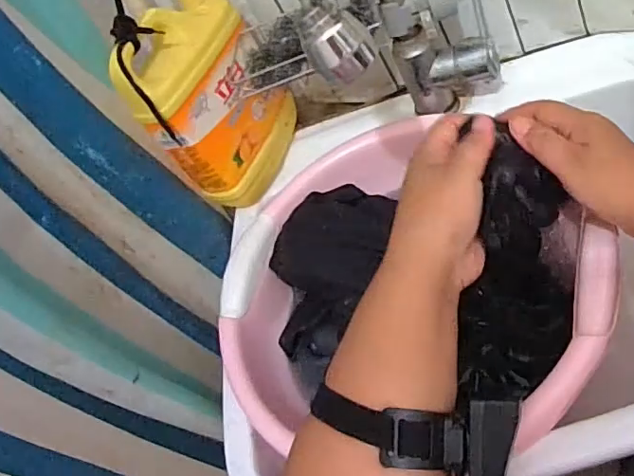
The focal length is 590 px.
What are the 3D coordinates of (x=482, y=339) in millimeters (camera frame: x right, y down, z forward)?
(129, 83, 450)

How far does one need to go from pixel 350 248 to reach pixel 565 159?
215mm

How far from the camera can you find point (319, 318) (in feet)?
1.765

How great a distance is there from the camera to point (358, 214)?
516mm

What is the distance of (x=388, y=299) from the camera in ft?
1.160

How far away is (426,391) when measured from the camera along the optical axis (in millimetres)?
336

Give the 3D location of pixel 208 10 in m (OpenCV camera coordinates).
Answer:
(-0.120, -0.212, 0.542)

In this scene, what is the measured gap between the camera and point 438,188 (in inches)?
14.57

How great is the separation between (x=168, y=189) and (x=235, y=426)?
23.2cm

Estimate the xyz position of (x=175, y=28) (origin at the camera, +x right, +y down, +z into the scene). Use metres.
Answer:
(-0.150, -0.191, 0.534)

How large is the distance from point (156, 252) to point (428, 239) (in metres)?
0.377

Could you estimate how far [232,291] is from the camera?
1.795ft

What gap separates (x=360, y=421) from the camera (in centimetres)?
33.2

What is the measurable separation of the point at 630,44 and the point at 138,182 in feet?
1.720

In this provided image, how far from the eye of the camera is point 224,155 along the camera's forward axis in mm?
579

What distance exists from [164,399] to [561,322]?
36.1cm

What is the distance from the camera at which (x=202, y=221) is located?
2.045 feet
